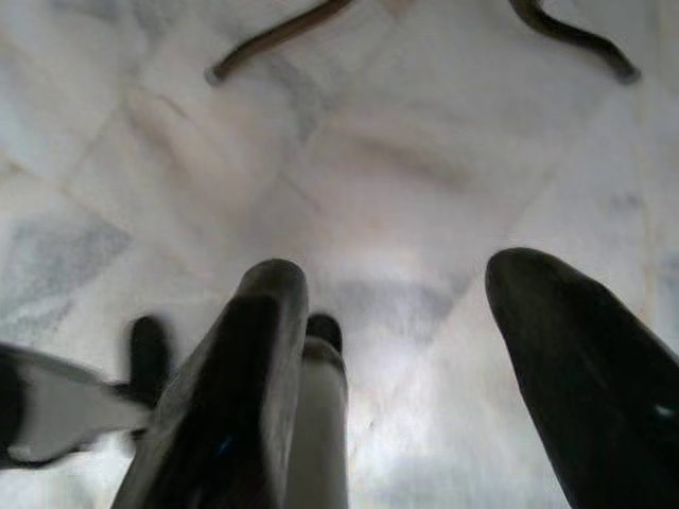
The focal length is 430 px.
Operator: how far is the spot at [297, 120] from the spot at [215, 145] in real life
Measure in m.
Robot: 0.134
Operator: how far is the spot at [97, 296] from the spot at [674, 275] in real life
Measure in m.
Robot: 0.871
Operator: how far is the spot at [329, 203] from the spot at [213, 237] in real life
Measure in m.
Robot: 0.185
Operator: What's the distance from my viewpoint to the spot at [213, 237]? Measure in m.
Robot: 0.655
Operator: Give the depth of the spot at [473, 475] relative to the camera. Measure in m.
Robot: 0.618
